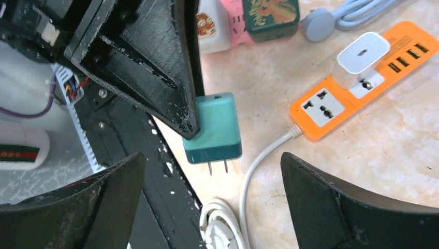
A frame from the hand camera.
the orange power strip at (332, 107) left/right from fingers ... Right 127 millimeters
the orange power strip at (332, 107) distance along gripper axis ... 93 millimeters
